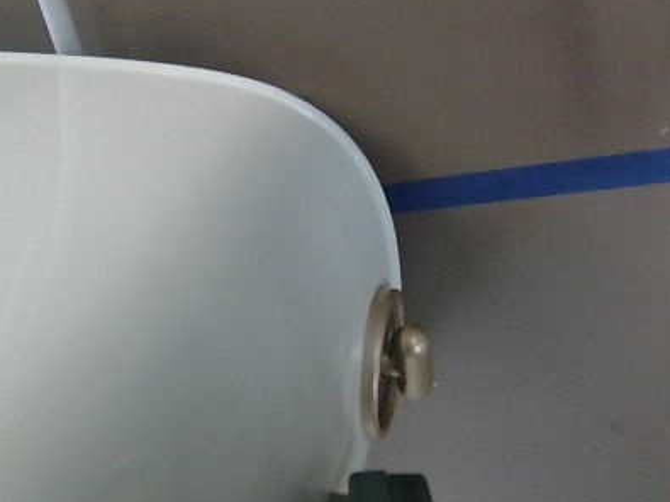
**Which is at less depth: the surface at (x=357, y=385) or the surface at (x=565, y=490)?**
surface at (x=357, y=385)

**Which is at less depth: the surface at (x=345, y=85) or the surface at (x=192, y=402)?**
surface at (x=192, y=402)

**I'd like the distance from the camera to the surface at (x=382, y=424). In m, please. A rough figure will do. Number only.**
0.19

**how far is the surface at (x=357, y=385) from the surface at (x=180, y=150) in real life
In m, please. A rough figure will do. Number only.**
0.07

